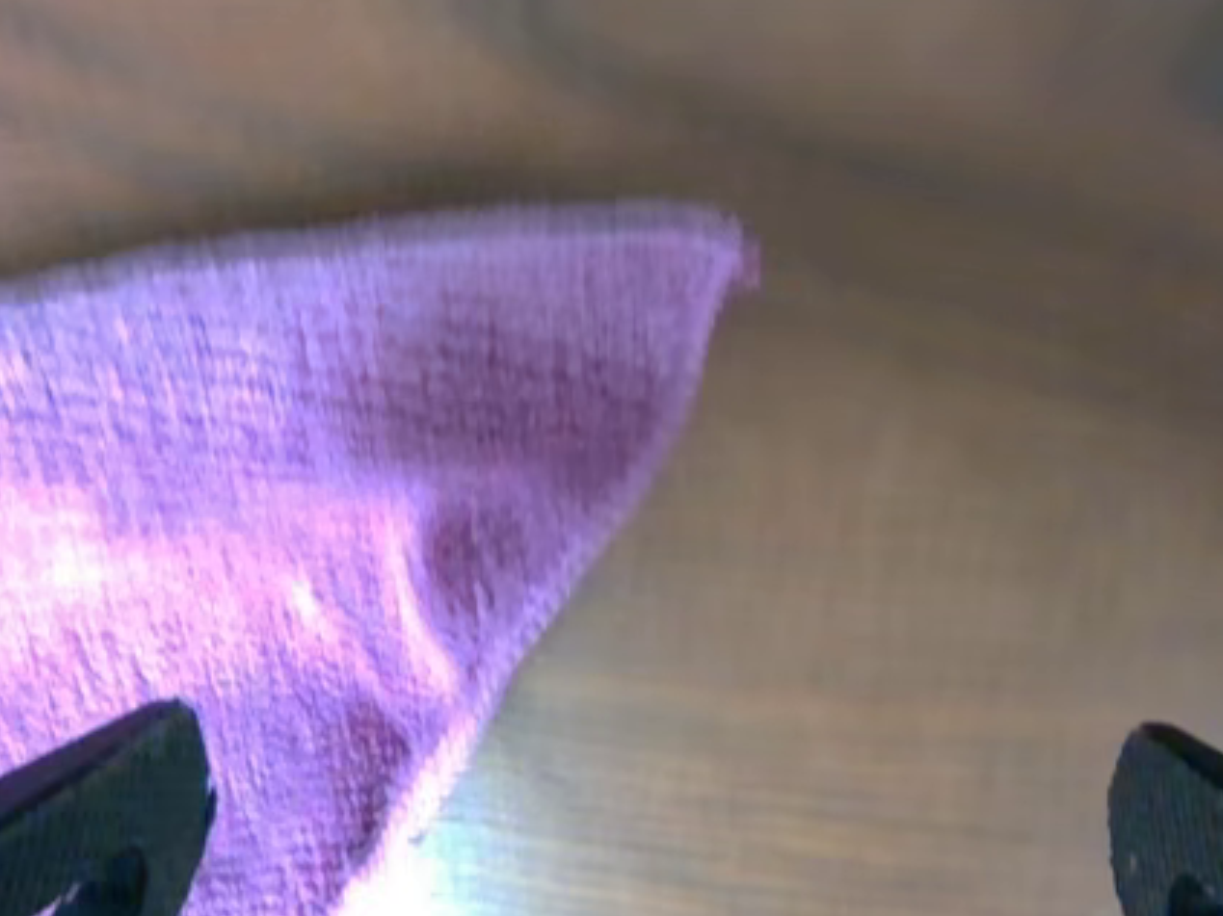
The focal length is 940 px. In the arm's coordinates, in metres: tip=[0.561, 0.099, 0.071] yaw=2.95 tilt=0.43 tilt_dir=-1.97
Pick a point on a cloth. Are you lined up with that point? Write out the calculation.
Cloth: at (235, 472)
Spot straight below the gripper: (615, 637)
Gap right in the image ≈ -0.066 m
Gap up in the image ≈ 0.030 m
Image right, in the arm's axes = (cos(yaw), sin(yaw)) = (cos(2.95), sin(2.95)) = (-0.982, 0.190)
Image up, in the arm's axes = (-sin(yaw), cos(yaw)) = (-0.190, -0.982)
Move = gap right * image right + gap up * image up = -0.066 * (-0.982, 0.190) + 0.030 * (-0.190, -0.982) = (0.059, -0.042) m
Goal = tip + move = (0.561, 0.099) + (0.059, -0.042) = (0.620, 0.057) m
Distance to move = sqrt(0.059^2 + (-0.042)^2) = 0.072 m
Lined up (within 0.02 m)? 0.072 >= 0.02, so no
